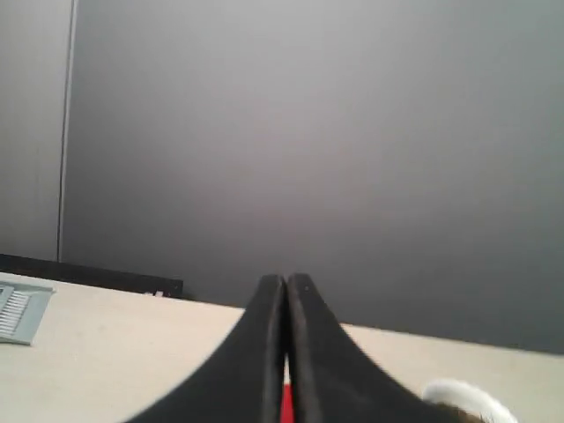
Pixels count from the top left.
1. Compute the norm of the vector from point [278, 212] to the grey vented panel seen at [18, 307]. Measure in inches. Answer in a sentence.
I get 21.5 in.
2. For the grey vented panel seen at [18, 307] and point [285, 264], which is farther from the camera? Answer in a sentence.
Point [285, 264] is farther.
3. Check whether the distance from the camera to point [293, 260] exceeds 29 in.
Yep
4. Which is nearer to us in this shot, point [127, 236] or point [127, 46]? Answer in a sentence.
Point [127, 46] is in front.
